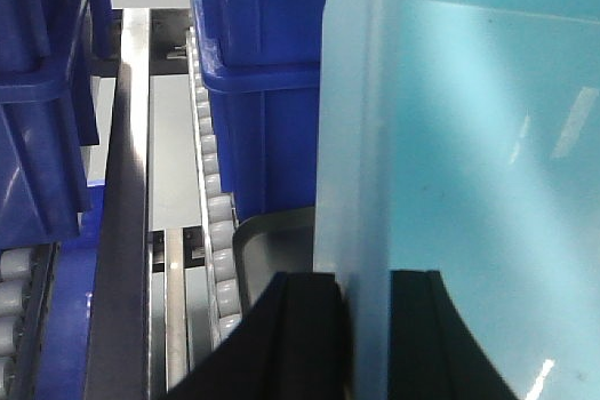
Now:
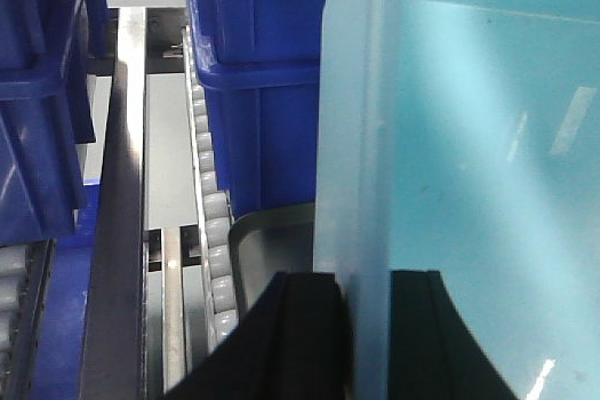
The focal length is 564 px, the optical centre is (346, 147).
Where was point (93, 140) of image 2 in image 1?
[97, 142]
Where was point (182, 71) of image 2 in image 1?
[185, 72]
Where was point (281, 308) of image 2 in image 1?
on the gripper
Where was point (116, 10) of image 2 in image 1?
[119, 12]
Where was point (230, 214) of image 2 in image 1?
[234, 217]
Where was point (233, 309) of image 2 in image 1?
[238, 313]
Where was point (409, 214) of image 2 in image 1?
[413, 214]
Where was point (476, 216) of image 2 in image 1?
[479, 216]
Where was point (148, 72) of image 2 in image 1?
[151, 74]
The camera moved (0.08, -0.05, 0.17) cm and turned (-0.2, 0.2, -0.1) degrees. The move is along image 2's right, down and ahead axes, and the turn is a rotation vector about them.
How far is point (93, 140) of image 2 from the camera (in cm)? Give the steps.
Same point in image 1: (97, 142)
Lens distortion: small
Corrected for the turn = (97, 142) rotated by (0.2, -0.2, 0.1) degrees = (95, 140)
Disparity in x = 95 - 93 = 2 px, too small to triangulate
Depth: about 62.6 cm
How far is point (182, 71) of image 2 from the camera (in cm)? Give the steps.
Same point in image 1: (185, 72)
Lens distortion: small
Corrected for the turn = (185, 72) rotated by (0.2, -0.2, 0.1) degrees = (183, 70)
Disparity in x = 183 - 182 = 1 px, too small to triangulate
Depth: about 80.4 cm
